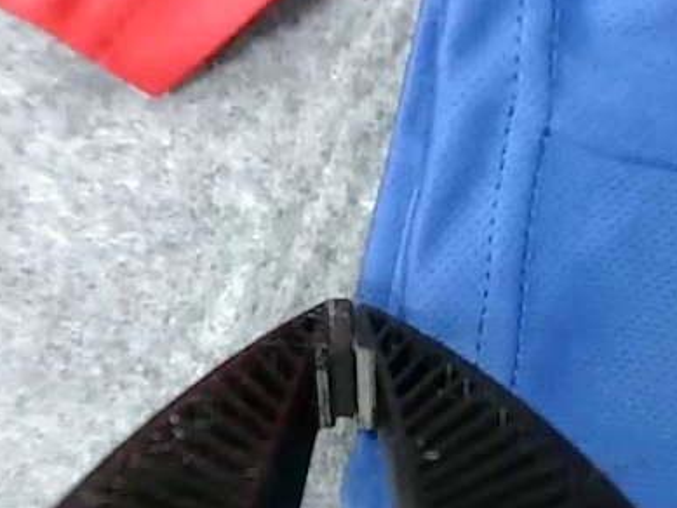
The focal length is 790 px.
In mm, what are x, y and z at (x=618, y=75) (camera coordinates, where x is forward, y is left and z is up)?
(118, -43, 27)

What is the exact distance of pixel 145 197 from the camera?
0.439 ft

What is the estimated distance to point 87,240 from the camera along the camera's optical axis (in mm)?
136

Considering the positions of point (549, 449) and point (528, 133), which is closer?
point (549, 449)

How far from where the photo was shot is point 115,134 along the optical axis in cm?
13.2

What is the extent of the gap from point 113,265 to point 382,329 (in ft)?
0.159

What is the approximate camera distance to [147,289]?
13.6 cm

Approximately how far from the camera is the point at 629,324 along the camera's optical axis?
0.126 m

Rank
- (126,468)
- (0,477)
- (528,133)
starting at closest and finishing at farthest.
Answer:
(126,468)
(528,133)
(0,477)

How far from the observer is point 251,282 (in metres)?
0.135

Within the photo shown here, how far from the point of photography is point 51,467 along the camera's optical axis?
143 millimetres

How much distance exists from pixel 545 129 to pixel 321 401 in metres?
0.053

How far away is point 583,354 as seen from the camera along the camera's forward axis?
0.128 meters

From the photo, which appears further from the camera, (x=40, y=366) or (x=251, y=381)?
(x=40, y=366)

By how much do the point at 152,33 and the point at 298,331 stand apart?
4.9cm

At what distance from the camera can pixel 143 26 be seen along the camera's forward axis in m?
0.116

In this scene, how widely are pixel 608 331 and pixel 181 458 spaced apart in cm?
7.0

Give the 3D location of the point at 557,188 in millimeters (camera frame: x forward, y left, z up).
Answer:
(122, -34, 10)

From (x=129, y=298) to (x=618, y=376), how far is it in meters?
0.082

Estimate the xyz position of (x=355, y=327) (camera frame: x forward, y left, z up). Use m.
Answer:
(0.119, -0.003, -0.011)

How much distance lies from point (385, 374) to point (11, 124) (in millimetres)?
75

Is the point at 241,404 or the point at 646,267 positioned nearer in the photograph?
the point at 241,404

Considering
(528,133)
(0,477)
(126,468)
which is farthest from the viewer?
(0,477)
